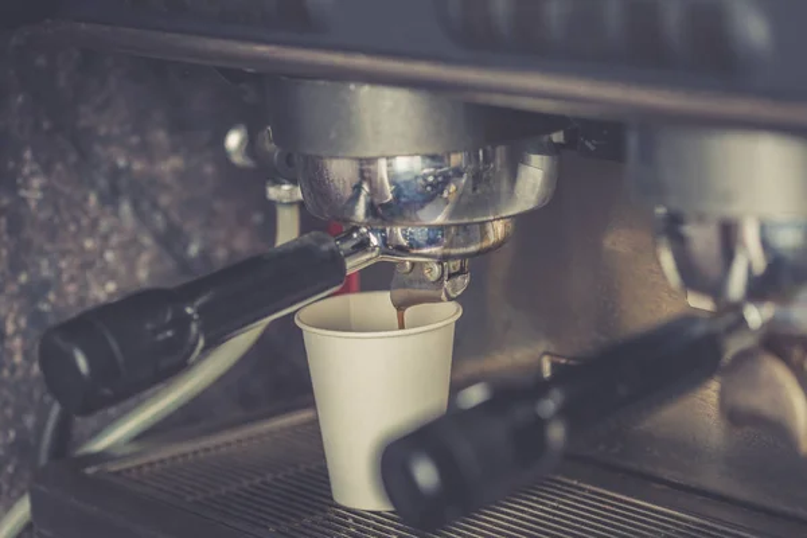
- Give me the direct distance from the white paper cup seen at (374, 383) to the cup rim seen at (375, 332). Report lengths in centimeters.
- 2.2 centimeters
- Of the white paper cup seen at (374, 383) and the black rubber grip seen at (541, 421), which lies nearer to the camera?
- The black rubber grip
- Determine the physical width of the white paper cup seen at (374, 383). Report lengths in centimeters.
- 5.8 centimeters
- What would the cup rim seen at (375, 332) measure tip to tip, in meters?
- 0.069 meters
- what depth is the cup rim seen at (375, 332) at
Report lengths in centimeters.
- 80.0 centimeters
